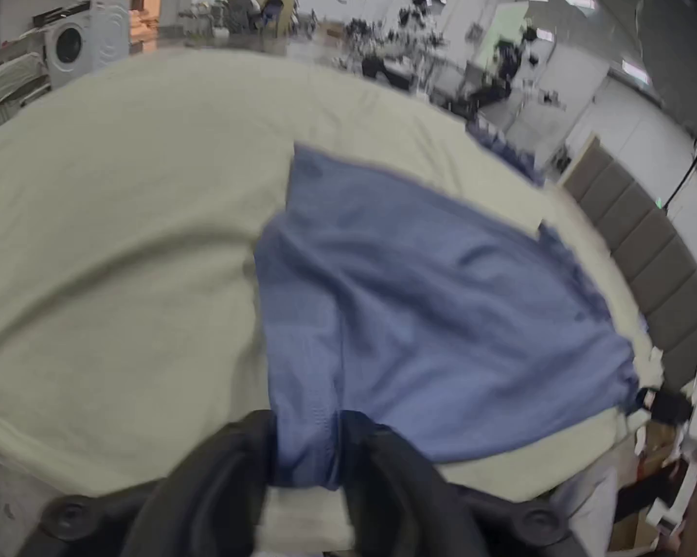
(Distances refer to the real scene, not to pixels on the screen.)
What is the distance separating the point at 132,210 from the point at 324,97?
1.546 ft

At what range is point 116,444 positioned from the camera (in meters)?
0.087

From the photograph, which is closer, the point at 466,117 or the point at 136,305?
the point at 136,305

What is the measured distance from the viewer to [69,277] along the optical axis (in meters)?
0.117

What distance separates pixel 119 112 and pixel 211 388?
0.421 m

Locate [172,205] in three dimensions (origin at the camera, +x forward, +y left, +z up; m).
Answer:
(0.186, 0.138, 0.061)

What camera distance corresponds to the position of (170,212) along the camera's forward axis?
0.181 metres

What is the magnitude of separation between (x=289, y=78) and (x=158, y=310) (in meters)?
0.650

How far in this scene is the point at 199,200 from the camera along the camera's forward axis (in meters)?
0.199

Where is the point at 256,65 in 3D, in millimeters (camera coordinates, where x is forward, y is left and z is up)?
(581, 224, 586)

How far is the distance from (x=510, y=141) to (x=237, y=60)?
3.557 m

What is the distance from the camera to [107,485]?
0.235ft

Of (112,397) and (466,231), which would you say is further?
(466,231)

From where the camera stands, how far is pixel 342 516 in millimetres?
115

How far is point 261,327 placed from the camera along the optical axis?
0.521 ft

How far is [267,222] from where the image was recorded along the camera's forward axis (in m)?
0.207

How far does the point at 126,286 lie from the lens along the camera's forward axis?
13.5 centimetres

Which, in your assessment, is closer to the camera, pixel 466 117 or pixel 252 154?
pixel 252 154

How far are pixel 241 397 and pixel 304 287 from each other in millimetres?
72

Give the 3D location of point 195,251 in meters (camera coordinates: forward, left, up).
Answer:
(0.170, 0.105, 0.020)

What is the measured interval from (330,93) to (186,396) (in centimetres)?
63.9

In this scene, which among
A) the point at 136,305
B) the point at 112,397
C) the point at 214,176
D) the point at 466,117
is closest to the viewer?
the point at 112,397

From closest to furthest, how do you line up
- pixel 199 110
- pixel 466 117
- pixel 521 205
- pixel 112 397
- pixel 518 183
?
pixel 112 397, pixel 199 110, pixel 521 205, pixel 518 183, pixel 466 117
